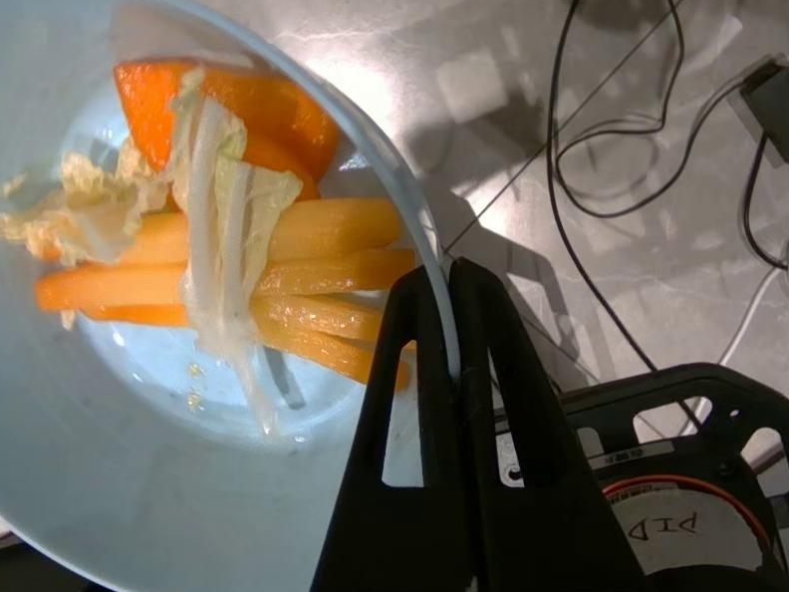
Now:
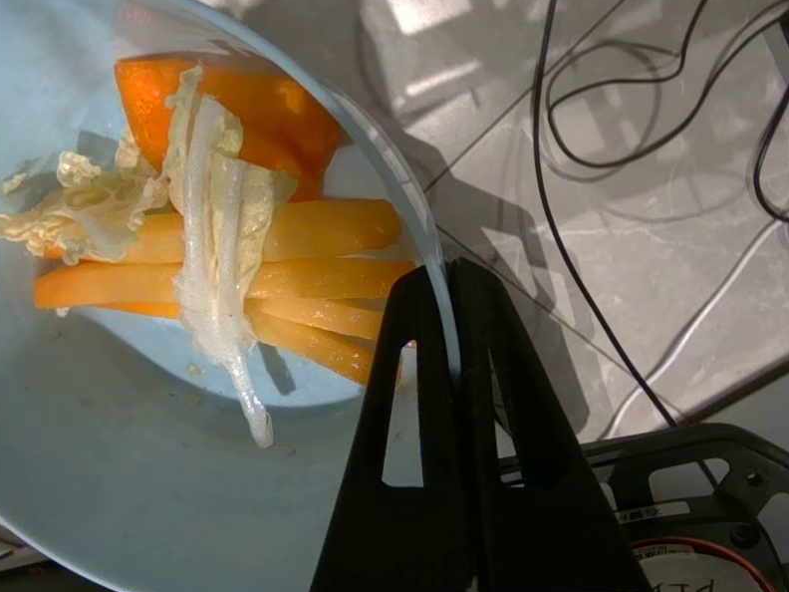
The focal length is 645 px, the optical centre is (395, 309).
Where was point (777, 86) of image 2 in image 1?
[750, 145]
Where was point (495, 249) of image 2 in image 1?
[521, 295]
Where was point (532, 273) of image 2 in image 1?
[556, 320]
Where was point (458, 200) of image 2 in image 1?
[484, 247]
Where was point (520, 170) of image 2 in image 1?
[537, 220]
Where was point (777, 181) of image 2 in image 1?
[768, 231]
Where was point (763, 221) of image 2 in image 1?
[763, 270]
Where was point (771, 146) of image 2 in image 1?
[755, 198]
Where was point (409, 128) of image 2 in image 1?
[444, 183]
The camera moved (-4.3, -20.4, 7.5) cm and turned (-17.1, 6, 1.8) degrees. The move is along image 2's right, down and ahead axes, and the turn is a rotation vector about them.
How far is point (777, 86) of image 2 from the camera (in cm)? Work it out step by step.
Same point in image 1: (750, 145)
Lens distortion: small
With the camera's turn undone = (750, 145) rotated by (17.1, -6, -1.8) degrees = (697, -80)
Disparity in y = -80 - 86 = -166 px
Pixels from centre = -80 - 309 = -389 px
Depth = (focal length * move down - pixels from centre * move ahead) / disparity = (645 * (-20.4) - (-389) * 7.5) / (-166) = (-13158 - (-2917.5)) / (-166) = -10240.5 / (-166) = 61.7 cm
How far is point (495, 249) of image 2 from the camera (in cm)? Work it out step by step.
Same point in image 1: (521, 295)
Lens distortion: small
With the camera's turn undone = (521, 295) rotated by (17.1, -6, -1.8) degrees = (453, 94)
Disparity in y = 94 - 249 = -155 px
Pixels from centre = 94 - 309 = -215 px
Depth = (focal length * move down - pixels from centre * move ahead) / disparity = (645 * (-20.4) - (-215) * 7.5) / (-155) = (-13158 - (-1612.5)) / (-155) = -11545.5 / (-155) = 74.5 cm
